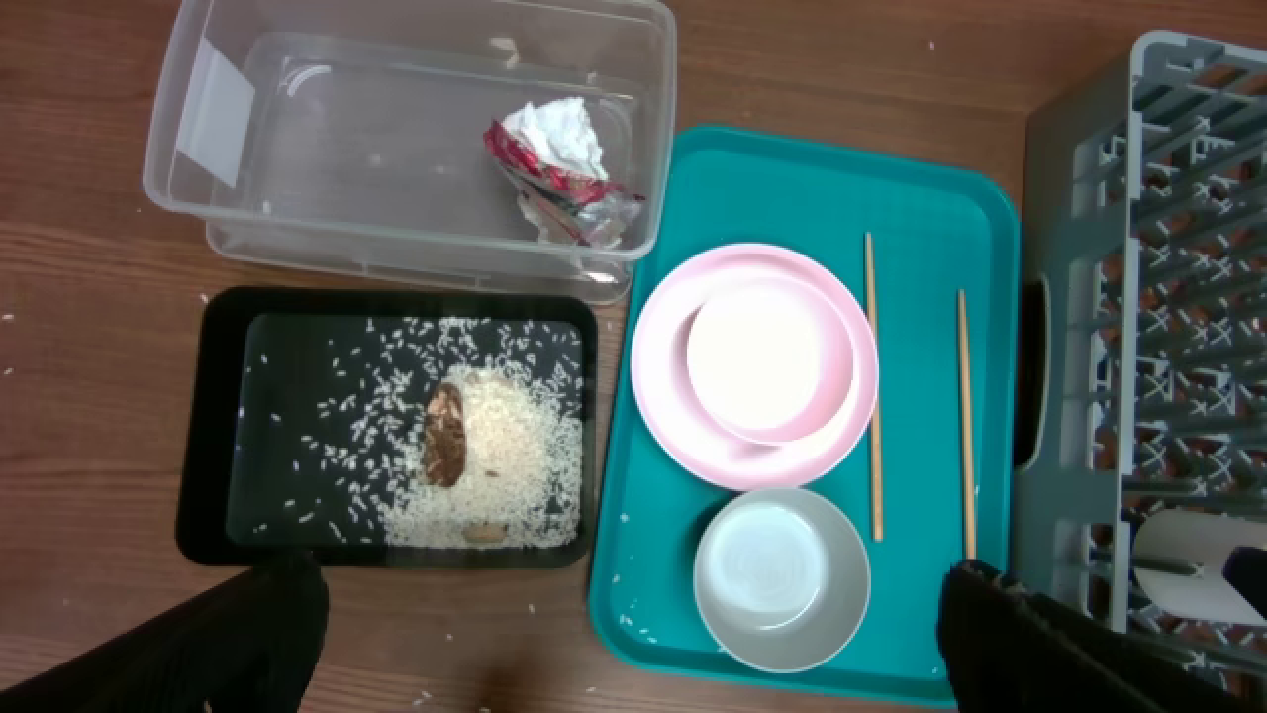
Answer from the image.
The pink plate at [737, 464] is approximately 7.3 inches in width.
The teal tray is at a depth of 20.7 inches.
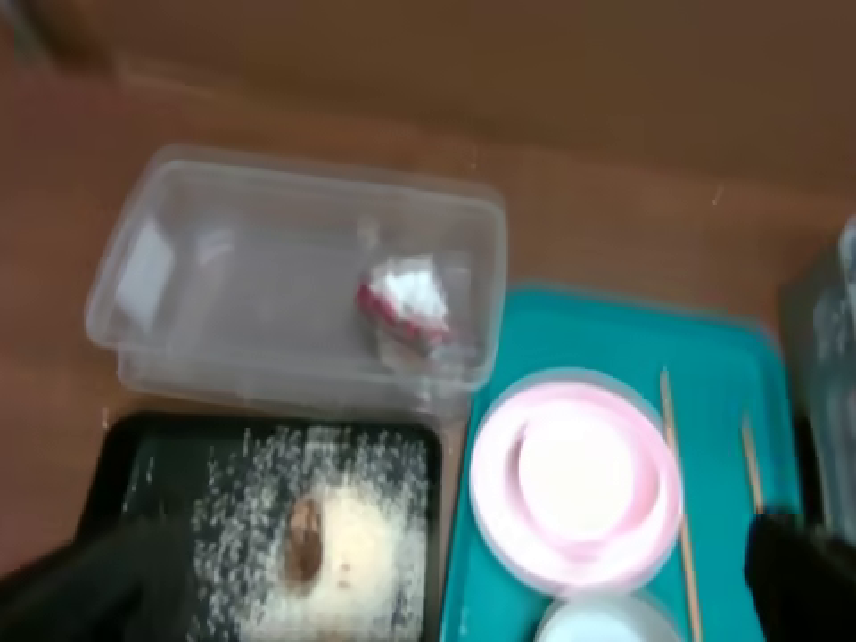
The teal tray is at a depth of 23.3 inches.
